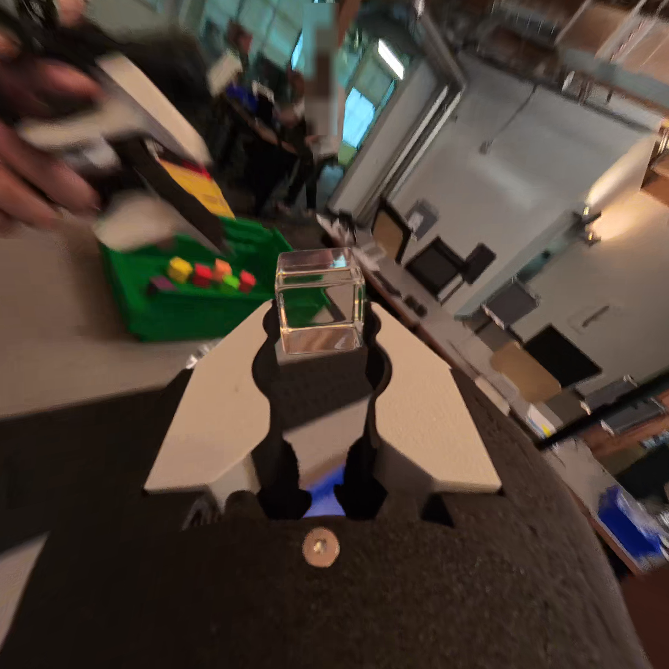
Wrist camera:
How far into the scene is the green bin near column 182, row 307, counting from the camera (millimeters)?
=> ~361 mm.
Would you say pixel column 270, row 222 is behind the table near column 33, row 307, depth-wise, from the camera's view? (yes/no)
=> Yes.
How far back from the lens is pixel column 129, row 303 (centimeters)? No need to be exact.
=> ~35 cm.
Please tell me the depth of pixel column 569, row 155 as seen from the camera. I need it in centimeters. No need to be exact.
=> ~383 cm.
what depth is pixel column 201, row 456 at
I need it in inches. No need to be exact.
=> ~3 in.
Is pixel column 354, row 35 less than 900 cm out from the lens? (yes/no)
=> Yes.
